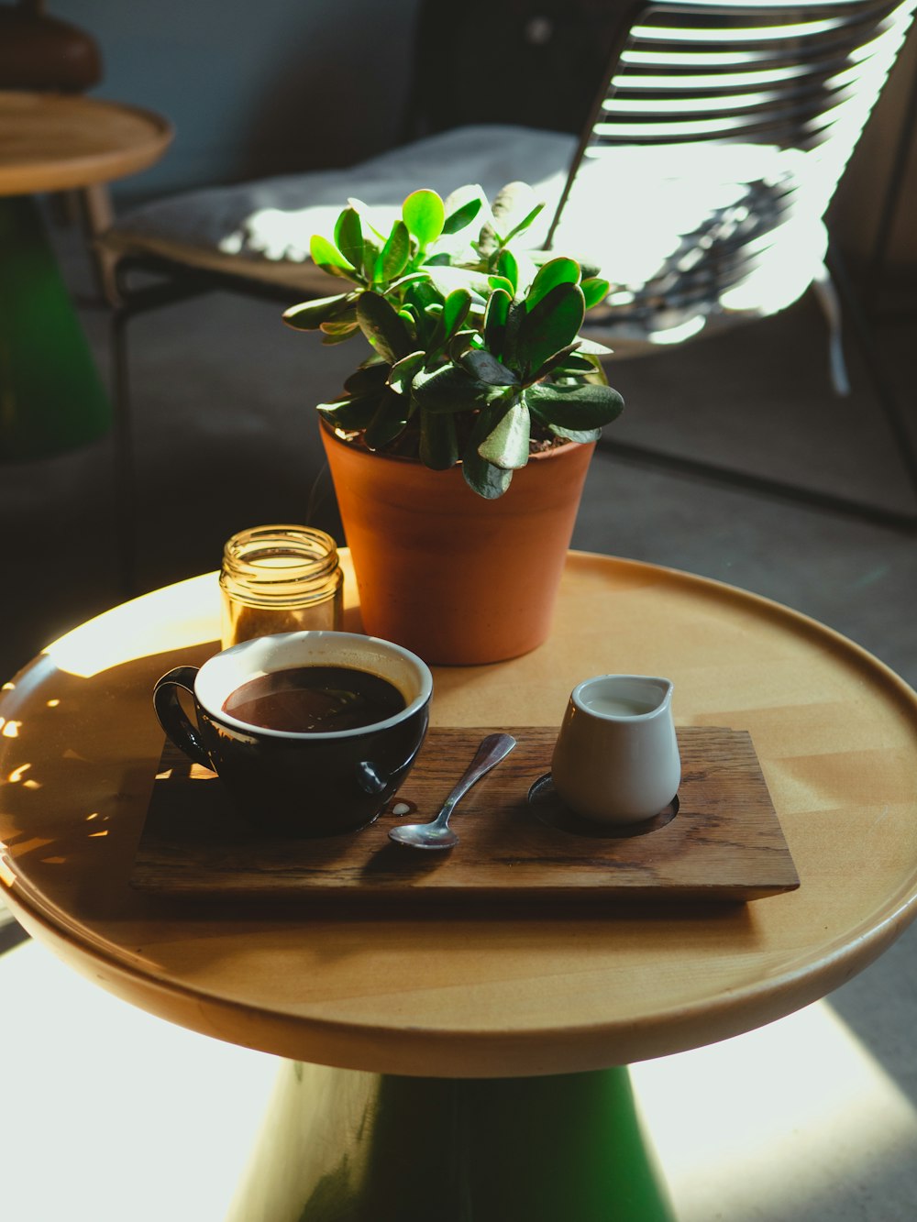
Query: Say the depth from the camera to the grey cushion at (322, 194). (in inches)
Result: 71.2 in.
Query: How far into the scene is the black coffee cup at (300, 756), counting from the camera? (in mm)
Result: 779 mm.
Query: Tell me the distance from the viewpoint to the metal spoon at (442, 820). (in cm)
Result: 81.8 cm.
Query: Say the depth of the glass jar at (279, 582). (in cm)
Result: 92.0 cm.
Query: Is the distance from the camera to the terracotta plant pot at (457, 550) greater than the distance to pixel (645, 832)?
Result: Yes.
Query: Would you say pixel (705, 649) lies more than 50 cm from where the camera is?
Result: Yes.
